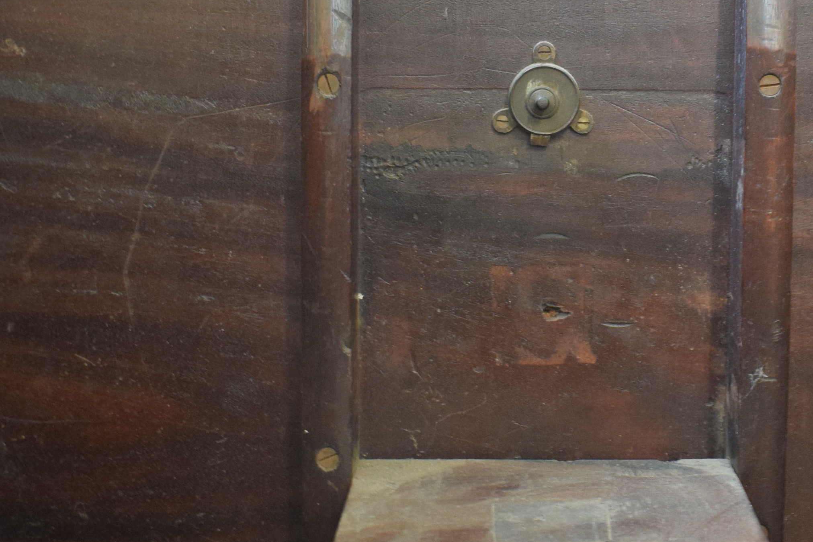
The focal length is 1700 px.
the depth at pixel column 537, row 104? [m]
0.905 meters from the camera.
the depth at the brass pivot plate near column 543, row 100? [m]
0.904 meters from the camera.
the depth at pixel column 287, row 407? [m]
0.923 meters from the camera.
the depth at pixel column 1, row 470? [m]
0.932 meters from the camera.
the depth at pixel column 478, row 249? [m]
0.920 meters from the camera.
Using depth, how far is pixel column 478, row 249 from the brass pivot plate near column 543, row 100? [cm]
The distance is about 8.9 centimeters.
